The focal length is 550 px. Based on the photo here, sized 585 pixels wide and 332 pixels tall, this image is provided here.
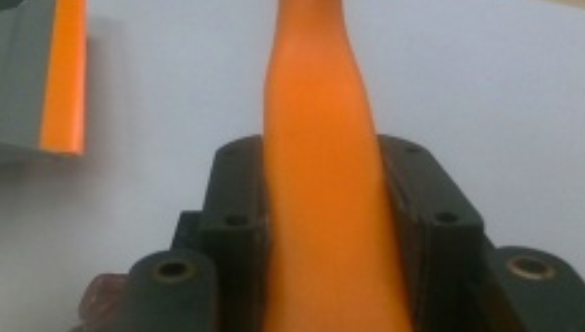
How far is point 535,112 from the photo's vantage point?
0.875 ft

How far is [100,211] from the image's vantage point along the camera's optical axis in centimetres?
23.8

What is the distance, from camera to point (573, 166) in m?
0.238

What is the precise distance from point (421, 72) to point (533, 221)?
112mm

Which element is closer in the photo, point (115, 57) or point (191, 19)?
point (115, 57)

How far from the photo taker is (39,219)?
0.237 m

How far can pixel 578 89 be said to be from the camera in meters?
0.278

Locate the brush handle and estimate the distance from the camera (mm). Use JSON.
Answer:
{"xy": [327, 188], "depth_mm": 94}

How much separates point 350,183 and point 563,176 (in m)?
0.173

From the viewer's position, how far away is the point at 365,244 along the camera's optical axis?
0.087m

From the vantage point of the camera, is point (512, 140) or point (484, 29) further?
point (484, 29)

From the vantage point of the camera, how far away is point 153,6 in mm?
390

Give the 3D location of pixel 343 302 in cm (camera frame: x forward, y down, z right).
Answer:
(8.0, 2.0, 0.7)

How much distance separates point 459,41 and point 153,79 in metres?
0.179

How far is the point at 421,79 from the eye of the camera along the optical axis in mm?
294

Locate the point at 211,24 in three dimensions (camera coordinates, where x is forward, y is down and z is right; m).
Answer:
(0.362, -0.095, -0.054)

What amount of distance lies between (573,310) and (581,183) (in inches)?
7.37

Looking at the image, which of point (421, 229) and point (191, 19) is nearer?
point (421, 229)
